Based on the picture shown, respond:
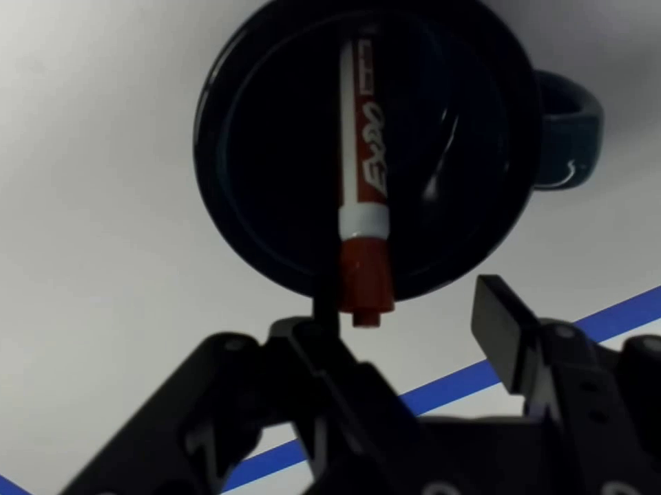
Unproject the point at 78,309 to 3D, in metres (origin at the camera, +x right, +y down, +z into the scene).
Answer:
(-0.152, 0.037, 0.299)

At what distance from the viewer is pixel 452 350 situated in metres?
0.31

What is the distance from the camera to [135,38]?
21.6cm

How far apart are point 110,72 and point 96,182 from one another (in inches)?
2.29

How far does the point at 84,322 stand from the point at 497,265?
246mm

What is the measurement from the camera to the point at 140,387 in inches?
13.20

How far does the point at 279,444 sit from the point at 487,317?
24.8 centimetres

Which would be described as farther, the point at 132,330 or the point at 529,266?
the point at 132,330

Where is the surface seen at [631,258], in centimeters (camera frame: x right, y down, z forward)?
(16.0, 0.6, 27.6)

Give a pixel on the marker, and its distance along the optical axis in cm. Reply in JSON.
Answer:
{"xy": [364, 158], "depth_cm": 17.3}

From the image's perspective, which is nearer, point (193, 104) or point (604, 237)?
point (193, 104)

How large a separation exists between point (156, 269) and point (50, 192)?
0.07 m

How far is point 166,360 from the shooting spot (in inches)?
12.65

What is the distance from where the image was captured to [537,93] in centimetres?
14.3

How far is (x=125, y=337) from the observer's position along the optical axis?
311 mm

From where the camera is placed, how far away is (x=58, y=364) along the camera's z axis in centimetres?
32.4

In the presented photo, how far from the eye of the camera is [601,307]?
293mm

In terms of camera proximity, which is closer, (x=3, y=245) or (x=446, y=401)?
(x=3, y=245)
